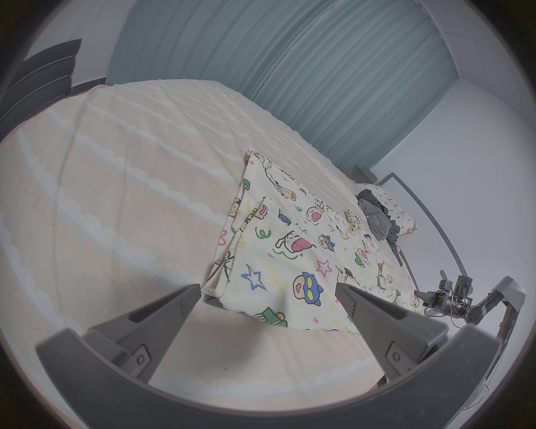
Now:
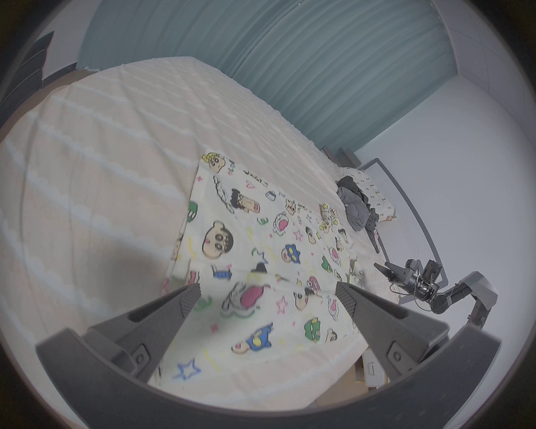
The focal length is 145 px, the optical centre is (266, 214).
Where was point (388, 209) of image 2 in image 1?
[408, 221]
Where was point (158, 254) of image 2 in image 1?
[213, 219]
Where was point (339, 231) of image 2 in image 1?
[365, 236]
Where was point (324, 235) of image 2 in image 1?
[351, 236]
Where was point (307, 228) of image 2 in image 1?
[337, 226]
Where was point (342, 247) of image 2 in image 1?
[370, 250]
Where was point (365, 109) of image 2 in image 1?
[377, 126]
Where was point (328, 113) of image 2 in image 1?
[342, 132]
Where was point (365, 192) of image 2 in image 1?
[384, 205]
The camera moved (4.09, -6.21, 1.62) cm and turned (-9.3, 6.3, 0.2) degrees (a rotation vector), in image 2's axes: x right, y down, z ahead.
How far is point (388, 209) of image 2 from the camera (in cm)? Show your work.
In image 1: (408, 221)
Lens distortion: too large to triangulate
Estimated depth ≈ 111.6 cm
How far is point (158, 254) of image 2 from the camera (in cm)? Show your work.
In image 1: (213, 219)
Lens distortion: too large to triangulate
Estimated depth ≈ 13.2 cm
